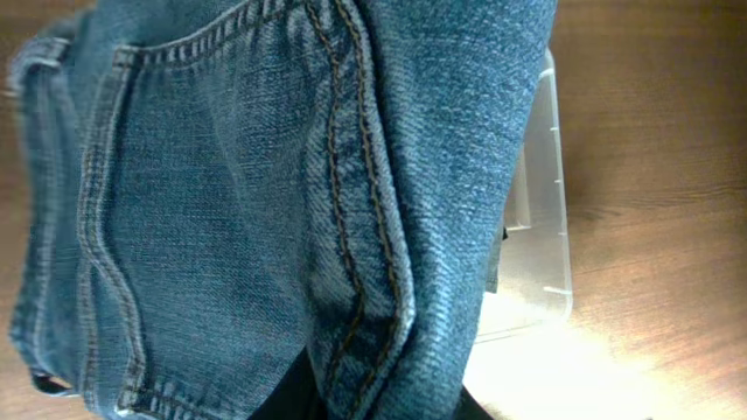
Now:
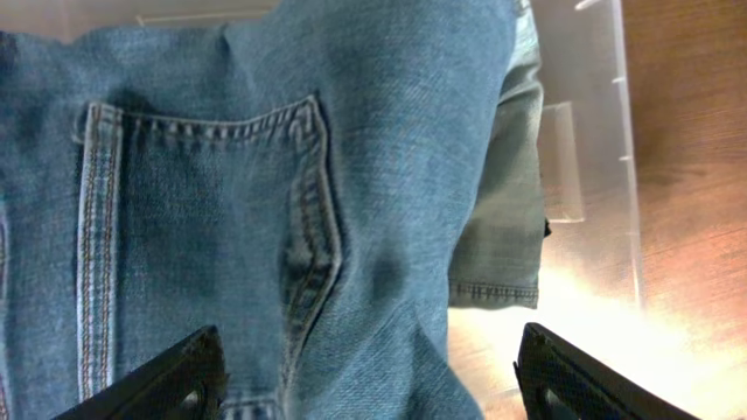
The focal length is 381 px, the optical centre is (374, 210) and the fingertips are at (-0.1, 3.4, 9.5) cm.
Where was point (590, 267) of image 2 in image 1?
[535, 279]
